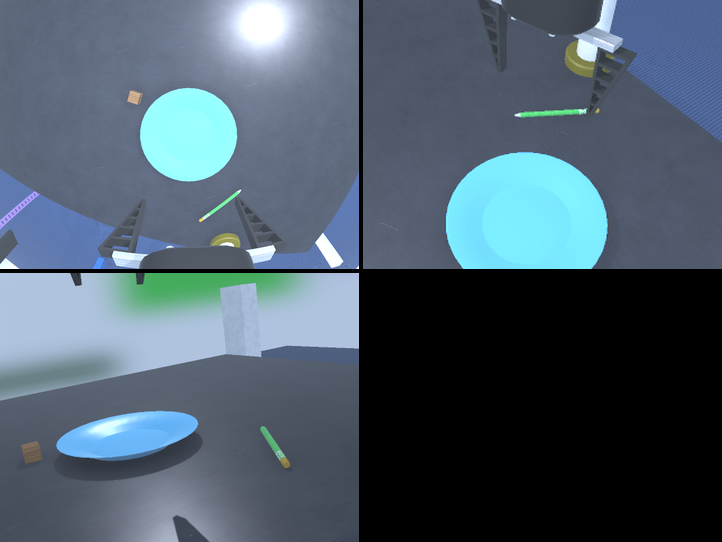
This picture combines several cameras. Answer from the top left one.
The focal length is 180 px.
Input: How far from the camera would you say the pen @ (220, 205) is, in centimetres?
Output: Close to 41.8 centimetres.
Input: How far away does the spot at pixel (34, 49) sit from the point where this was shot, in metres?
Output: It's roughly 0.339 metres from the lens.
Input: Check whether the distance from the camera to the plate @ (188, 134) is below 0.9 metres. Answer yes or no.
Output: yes
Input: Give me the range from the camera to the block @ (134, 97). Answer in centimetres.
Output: I'd say 34.3 centimetres.
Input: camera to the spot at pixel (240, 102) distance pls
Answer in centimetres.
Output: I'd estimate 35.7 centimetres.
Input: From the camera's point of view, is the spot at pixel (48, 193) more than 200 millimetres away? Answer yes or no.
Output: yes
